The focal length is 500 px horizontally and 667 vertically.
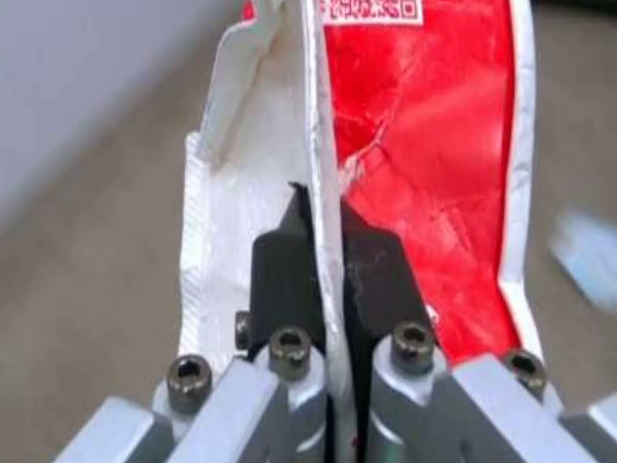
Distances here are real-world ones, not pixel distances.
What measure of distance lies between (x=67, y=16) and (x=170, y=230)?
38.9cm

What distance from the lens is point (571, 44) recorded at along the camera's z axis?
113.4 cm

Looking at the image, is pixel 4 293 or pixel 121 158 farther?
pixel 121 158

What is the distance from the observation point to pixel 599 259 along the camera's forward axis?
736 millimetres

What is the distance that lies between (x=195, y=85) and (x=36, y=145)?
1.132ft

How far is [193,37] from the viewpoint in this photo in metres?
1.239

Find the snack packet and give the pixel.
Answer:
[435, 131]

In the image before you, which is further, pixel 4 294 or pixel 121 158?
pixel 121 158

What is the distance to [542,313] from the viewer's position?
0.694 meters

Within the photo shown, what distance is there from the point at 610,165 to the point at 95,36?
0.967 meters

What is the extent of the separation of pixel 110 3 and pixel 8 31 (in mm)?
236

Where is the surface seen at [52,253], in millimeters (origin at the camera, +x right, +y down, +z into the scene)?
(-417, 26, 786)

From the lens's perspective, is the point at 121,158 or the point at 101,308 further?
the point at 121,158

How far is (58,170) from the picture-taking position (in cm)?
92.1

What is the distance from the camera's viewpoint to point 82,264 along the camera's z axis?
0.769 m

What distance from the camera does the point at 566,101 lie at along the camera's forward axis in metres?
1.003

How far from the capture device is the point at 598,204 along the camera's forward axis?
82.4 cm

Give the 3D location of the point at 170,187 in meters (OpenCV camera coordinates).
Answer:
(-0.247, -0.060, 0.881)
